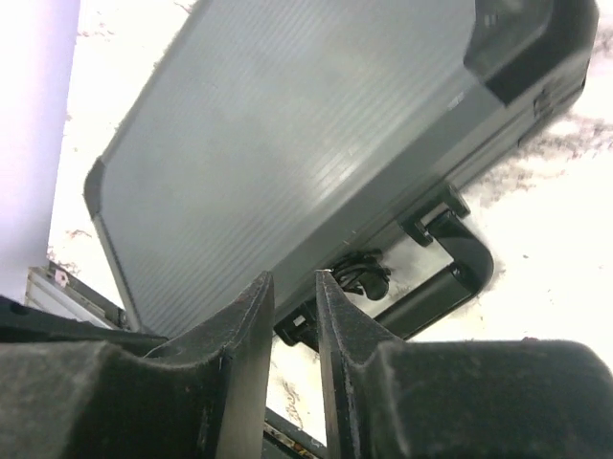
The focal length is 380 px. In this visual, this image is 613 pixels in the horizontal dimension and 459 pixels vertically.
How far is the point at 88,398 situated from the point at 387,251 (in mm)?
254

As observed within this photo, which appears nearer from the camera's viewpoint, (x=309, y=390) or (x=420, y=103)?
(x=420, y=103)

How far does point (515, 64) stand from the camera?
14.7cm

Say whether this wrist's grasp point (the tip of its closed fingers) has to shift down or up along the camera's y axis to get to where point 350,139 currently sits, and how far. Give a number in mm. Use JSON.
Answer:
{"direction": "up", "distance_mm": 65}

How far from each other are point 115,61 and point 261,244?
43.0cm

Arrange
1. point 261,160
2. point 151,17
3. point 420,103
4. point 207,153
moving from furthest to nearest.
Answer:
point 151,17, point 207,153, point 261,160, point 420,103

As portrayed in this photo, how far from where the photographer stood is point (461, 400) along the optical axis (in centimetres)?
3.1

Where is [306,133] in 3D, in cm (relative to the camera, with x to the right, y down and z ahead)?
(-0.1, -5.2, 19.9)

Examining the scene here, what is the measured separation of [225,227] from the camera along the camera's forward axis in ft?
0.759

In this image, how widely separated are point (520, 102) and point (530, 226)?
0.321ft

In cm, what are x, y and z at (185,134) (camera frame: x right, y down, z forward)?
(-8.5, -6.7, 25.7)

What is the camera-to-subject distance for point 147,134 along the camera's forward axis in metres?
0.282

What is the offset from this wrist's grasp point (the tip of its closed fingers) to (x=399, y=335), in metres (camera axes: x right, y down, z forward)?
(0.026, 0.003, -0.066)

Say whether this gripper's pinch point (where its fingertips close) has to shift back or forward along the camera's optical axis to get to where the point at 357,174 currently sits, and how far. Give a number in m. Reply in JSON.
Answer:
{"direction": "forward", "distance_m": 0.033}

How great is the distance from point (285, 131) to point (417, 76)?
0.245 ft

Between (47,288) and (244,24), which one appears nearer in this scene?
(244,24)

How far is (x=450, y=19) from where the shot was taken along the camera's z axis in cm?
15.9

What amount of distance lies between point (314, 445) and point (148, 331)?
168mm

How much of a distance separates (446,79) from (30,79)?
638 millimetres

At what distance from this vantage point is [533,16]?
0.142 meters

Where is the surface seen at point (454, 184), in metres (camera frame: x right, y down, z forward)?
(0.083, -0.028, 0.214)

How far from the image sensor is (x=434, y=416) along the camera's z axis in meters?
0.035

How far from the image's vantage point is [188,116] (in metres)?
0.255

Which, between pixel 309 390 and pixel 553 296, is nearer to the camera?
pixel 553 296

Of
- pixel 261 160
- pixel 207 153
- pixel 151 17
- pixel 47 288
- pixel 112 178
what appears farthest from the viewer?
pixel 47 288

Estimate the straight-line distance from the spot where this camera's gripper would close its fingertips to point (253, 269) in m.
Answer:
0.072

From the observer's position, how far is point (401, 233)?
0.246 metres
